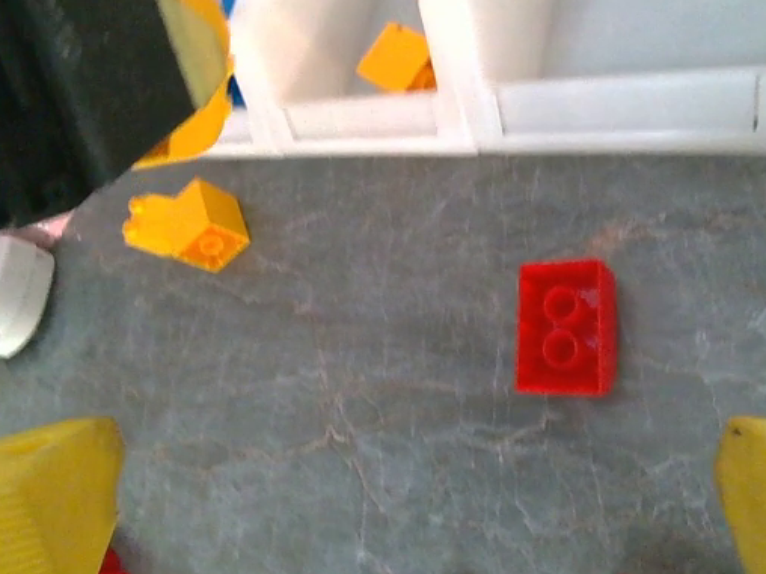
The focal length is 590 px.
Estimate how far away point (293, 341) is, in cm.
30.7
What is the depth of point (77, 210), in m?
0.482
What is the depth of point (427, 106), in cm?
25.4
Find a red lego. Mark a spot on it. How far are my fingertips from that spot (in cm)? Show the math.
Where the fingertips would meet: pixel (420, 445), depth ~ 9.3 cm
Red lego: pixel (564, 329), depth ~ 21.5 cm
Ahead = object depth - fingertip depth = 21.5 - 9.3 = 12.2 cm
Right of the fingertips ~ 5.3 cm
Down from the fingertips ~ 0.3 cm
Total distance = sqrt(ahead**2 + right**2 + down**2) = sqrt(12.2**2 + 5.3**2 + 0.3**2) = 13.3 cm
